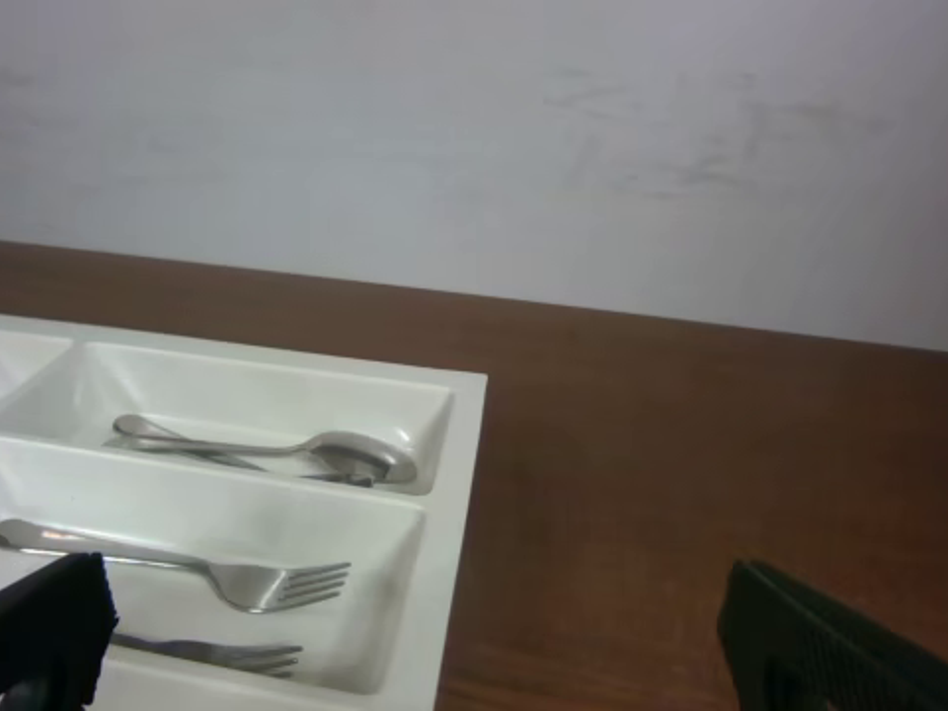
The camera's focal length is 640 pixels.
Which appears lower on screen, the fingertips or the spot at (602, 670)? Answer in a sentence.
In the image, the spot at (602, 670) appears lower than the fingertips.
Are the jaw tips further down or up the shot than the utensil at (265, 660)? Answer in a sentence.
The jaw tips are further up in the shot.
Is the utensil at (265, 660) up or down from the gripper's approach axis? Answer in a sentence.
To aim directly at the utensil at (265, 660), the end effector must shift, in its own frame, down.
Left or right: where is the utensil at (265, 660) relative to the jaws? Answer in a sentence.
For alignment with the utensil at (265, 660), the direction of travel is left.
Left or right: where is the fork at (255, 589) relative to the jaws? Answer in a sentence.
For alignment with the fork at (255, 589), the direction of travel is left.
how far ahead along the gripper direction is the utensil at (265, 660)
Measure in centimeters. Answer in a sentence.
Along where the gripper points, the separation between its tips and the utensil at (265, 660) is 11.9 cm.
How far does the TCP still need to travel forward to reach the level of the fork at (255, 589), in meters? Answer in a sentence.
Only counting the approach direction, the fork at (255, 589) is forward of the fingertip plane by 0.154 m.
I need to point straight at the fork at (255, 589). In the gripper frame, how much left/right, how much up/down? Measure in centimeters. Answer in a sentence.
In the gripper's own frame, pointing the fingers straight at the fork at (255, 589) calls for a shift of 7.4 cm left and 15.4 cm down.
